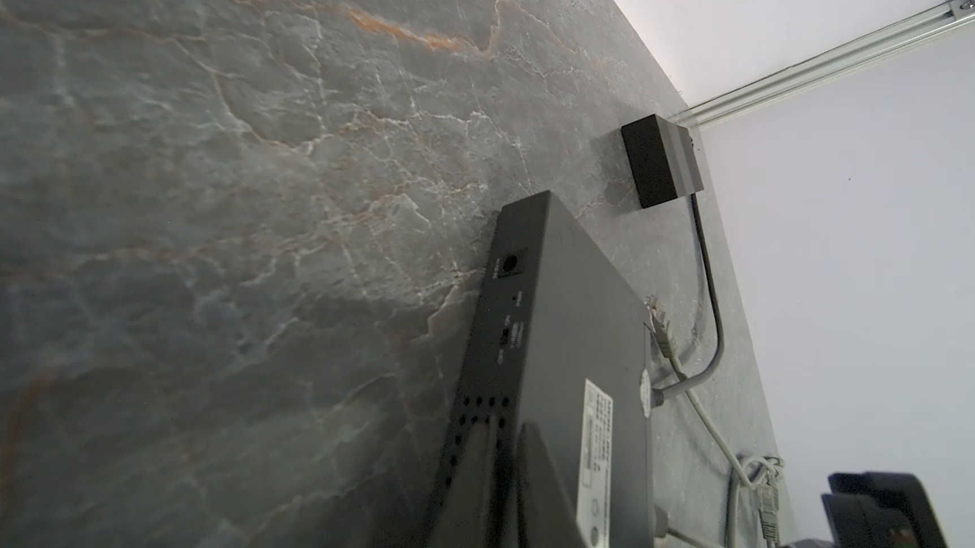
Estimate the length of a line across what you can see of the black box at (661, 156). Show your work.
True span: about 6.5 cm
Endpoints: (650, 115), (674, 199)
Span in the image = sqrt((674 - 650)^2 + (199 - 115)^2) = 87 px
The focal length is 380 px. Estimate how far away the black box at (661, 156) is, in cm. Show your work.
Distance from the camera = focal length * true span / span in the image = 380 * 6.5 / 87 = 28.4 cm
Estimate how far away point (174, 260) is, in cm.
7.4
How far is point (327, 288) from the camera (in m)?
0.096
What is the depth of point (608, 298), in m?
0.164
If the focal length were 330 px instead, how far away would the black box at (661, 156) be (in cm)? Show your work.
Distance from the camera = focal length * true span / span in the image = 330 * 6.5 / 87 = 24.7 cm
